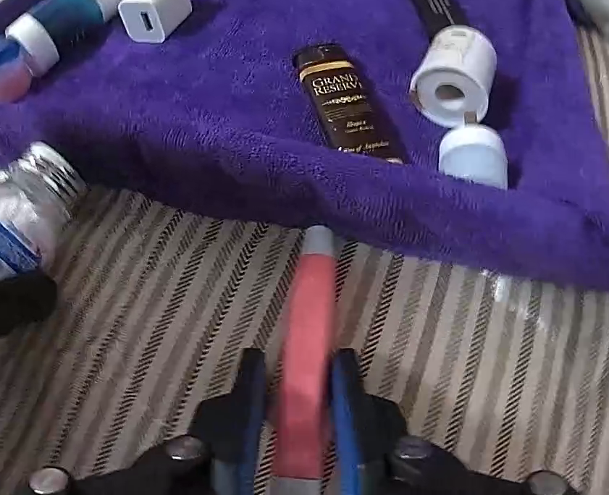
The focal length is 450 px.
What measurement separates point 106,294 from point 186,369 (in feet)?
0.138

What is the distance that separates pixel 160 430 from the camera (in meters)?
0.120

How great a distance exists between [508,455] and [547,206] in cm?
7.1

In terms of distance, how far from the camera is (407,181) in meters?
0.112

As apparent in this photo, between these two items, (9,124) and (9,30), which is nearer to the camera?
(9,124)

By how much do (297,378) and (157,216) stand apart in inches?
3.29

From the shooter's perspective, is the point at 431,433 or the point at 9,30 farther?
the point at 9,30

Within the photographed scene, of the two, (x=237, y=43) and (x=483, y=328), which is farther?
(x=237, y=43)

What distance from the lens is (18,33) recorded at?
181mm

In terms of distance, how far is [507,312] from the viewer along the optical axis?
0.131 meters

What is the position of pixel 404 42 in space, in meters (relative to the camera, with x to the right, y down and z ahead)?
(0.048, -0.097, 0.192)

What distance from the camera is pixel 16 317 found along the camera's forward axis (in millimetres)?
122

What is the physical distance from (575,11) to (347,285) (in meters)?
0.219

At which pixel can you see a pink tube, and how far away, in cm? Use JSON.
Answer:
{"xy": [308, 330], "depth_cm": 11.9}

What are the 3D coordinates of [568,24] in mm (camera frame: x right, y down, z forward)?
(115, -97, 151)

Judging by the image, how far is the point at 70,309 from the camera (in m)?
0.142

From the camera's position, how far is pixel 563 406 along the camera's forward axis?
0.374 ft

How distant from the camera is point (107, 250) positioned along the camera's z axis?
6.03 inches
